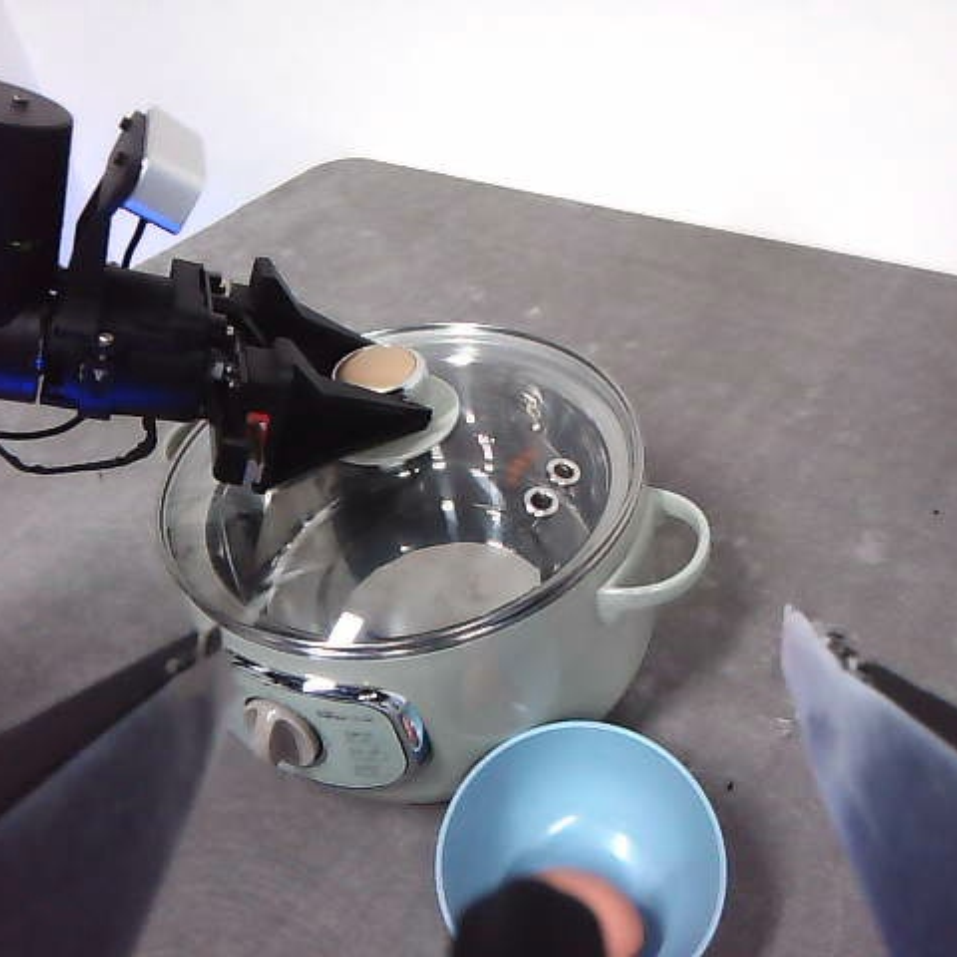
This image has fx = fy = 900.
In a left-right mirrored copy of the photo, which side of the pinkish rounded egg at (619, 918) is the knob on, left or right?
right
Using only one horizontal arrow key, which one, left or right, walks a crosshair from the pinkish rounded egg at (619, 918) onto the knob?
left
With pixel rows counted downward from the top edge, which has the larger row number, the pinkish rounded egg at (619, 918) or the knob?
the pinkish rounded egg
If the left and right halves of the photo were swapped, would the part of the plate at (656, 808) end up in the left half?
yes
